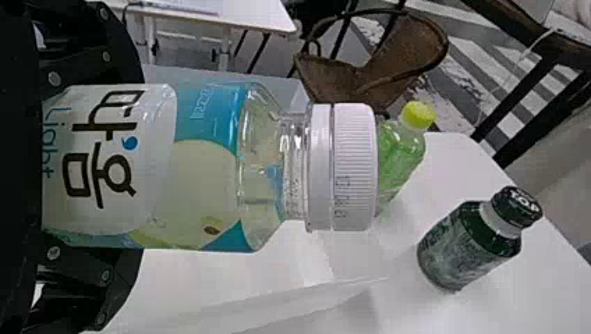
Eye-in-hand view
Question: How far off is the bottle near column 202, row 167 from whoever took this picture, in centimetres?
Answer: Approximately 8.9 cm.

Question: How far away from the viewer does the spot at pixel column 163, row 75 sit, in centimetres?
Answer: About 35.2 cm from the camera.

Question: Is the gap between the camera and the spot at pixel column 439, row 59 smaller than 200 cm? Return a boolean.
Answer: true

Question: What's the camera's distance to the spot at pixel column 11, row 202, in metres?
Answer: The spot at pixel column 11, row 202 sits about 0.071 m away.

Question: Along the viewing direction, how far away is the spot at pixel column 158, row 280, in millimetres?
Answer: The spot at pixel column 158, row 280 sits about 265 mm away.

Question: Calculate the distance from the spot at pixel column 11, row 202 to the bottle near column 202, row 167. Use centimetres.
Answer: Looks like 4.5 cm.

